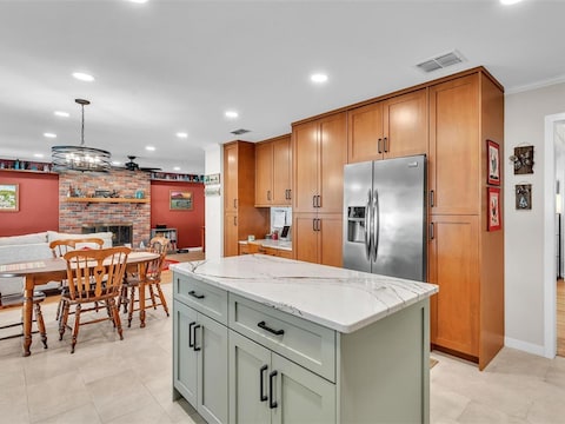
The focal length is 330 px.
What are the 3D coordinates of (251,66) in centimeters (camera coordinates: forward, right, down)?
(271, -24, -118)

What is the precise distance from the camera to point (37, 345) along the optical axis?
3.47m

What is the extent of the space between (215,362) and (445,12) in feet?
7.77

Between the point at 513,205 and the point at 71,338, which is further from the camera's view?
the point at 71,338

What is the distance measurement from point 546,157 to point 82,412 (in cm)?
401

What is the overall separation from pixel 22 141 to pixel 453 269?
270 inches

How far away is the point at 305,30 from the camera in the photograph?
2096 mm

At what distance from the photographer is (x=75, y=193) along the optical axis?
8.92 meters

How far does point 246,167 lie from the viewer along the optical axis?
5.65 metres

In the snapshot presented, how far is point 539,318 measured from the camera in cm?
266

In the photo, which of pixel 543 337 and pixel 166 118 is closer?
pixel 543 337

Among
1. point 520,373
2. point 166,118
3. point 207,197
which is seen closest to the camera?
point 520,373

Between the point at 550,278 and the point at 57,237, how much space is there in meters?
6.89

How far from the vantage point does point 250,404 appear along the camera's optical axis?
160 centimetres

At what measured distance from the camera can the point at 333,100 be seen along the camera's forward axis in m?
3.41

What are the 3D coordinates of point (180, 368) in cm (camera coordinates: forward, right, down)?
(223, -65, 102)

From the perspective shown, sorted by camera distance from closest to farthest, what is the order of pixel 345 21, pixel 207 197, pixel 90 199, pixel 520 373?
pixel 345 21 → pixel 520 373 → pixel 207 197 → pixel 90 199

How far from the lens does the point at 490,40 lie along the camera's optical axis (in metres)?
2.07

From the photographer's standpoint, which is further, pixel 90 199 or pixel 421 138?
pixel 90 199

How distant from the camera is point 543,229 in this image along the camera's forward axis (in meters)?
2.62

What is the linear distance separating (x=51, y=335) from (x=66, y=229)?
5872 mm

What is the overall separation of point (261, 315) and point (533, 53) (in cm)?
261

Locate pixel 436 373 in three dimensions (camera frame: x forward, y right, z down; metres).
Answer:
(2.48, 1.23, 1.29)
